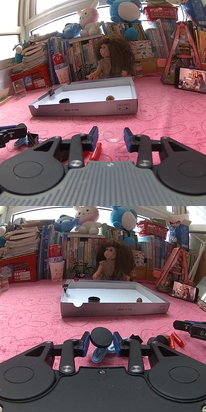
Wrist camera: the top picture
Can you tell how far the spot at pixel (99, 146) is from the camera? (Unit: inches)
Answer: Roughly 6.6 inches.
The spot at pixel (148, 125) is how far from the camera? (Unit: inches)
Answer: Roughly 8.2 inches.
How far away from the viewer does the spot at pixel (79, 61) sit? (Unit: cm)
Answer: Roughly 64.9 centimeters.
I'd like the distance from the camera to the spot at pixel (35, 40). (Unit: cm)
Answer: Roughly 64.2 centimeters.
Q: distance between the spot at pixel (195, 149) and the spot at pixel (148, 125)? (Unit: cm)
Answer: Roughly 10.0 centimeters.
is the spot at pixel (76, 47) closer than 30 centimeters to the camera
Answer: No.
